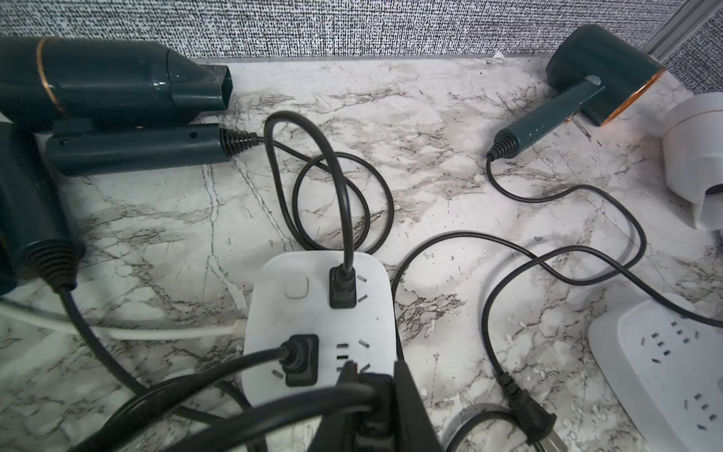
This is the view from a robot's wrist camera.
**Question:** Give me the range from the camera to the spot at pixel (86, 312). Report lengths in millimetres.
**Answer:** Around 173 millimetres.

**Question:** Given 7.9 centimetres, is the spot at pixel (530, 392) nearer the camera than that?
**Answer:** No.

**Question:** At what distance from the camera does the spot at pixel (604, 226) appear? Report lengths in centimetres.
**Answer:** Estimated at 27.3 centimetres.

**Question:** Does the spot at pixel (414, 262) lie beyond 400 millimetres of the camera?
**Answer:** No.

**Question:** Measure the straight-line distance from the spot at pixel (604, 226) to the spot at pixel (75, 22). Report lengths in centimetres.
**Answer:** They're about 61.9 centimetres apart.

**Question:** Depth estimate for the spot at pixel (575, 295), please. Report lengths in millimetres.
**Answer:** Roughly 233 millimetres from the viewpoint.

